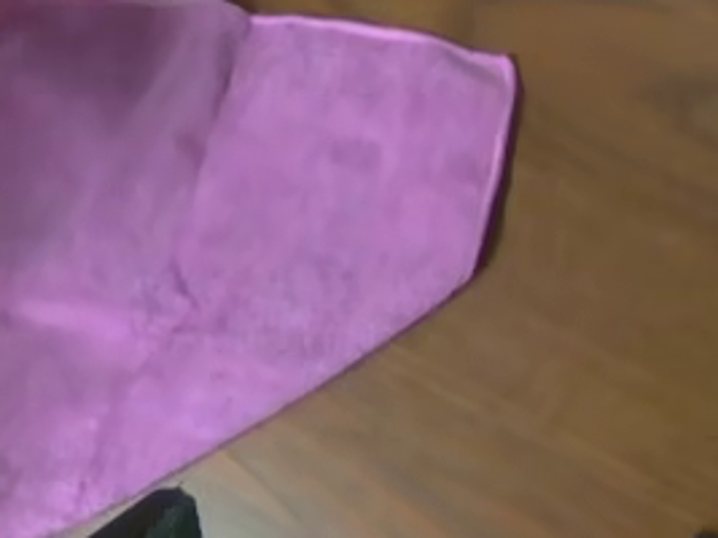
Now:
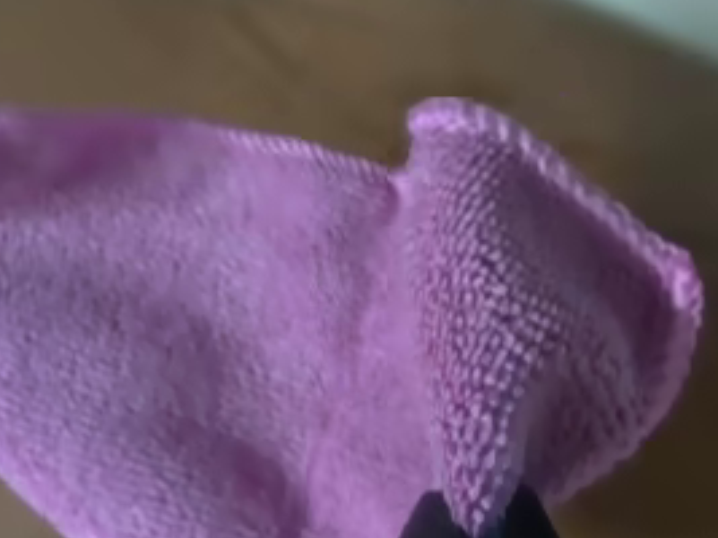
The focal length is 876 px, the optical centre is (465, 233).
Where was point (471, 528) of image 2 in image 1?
on the gripper
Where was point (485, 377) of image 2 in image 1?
moved
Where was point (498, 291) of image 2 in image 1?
moved
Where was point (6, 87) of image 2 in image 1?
out of view
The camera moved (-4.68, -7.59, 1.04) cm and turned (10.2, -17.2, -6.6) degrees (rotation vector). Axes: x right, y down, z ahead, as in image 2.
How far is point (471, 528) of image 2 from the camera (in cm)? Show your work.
Same point in image 1: it moves with the camera, so can't triangulate
Depth by eye ≈ 8.3 cm
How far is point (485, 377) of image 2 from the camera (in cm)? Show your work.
Same point in image 1: it moved, so can't triangulate
Depth by eye ≈ 10.0 cm
